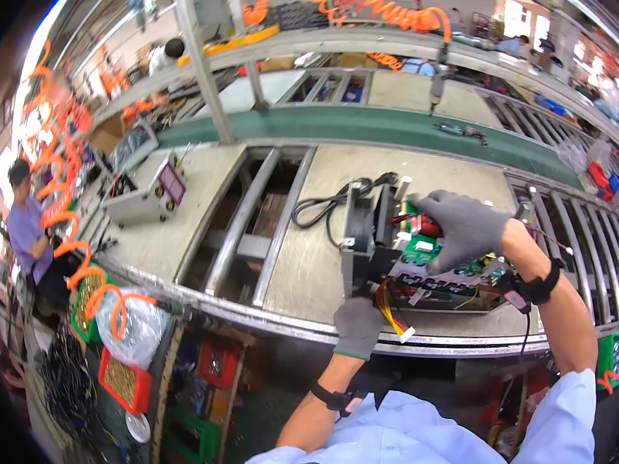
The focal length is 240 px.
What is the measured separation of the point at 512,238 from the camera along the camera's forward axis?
0.200 meters

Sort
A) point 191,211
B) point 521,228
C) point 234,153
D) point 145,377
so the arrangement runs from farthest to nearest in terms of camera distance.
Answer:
point 234,153 → point 191,211 → point 145,377 → point 521,228

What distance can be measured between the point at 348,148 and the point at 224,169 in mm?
471

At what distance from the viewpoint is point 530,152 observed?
690 millimetres

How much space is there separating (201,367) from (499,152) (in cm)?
147.6

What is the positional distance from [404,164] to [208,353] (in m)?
0.985

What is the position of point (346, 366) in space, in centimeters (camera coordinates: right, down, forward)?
(5.6, 22.5, 35.0)

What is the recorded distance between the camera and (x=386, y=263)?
35.6 cm

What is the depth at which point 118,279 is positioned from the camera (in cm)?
62.1

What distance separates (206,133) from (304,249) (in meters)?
0.973

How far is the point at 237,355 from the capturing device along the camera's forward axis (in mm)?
792

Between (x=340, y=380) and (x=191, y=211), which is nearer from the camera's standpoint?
(x=340, y=380)

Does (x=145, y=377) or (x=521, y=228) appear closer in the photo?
(x=521, y=228)

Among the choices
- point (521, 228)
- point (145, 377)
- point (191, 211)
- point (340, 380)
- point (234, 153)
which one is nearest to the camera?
point (521, 228)

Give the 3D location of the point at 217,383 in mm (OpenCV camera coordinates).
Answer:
(-368, 566, 726)

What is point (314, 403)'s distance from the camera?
327 millimetres

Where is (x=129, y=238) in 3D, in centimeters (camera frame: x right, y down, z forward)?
(-70.2, 1.9, 72.4)

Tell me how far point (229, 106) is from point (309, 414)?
4.883ft

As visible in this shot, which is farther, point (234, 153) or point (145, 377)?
point (234, 153)

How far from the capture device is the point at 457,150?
0.739m

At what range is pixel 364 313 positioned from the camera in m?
0.381

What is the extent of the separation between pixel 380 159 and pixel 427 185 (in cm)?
18.2

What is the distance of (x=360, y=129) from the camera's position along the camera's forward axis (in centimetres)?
86.6
